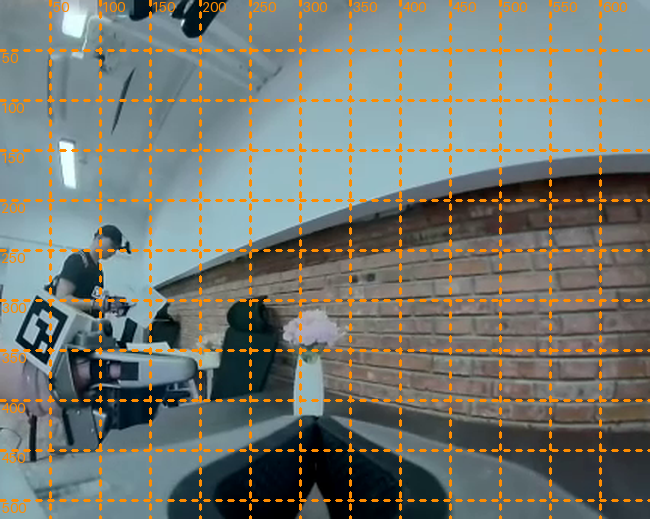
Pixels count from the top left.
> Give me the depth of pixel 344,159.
~895 millimetres
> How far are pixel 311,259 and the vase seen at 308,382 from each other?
~643 millimetres
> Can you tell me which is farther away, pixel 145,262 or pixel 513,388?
pixel 145,262
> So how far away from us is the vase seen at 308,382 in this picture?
~503 millimetres
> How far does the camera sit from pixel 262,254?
~1328 millimetres
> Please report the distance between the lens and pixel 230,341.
~1161 millimetres
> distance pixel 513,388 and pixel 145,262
~4626 millimetres
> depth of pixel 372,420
~542 millimetres
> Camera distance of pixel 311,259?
~1072 millimetres
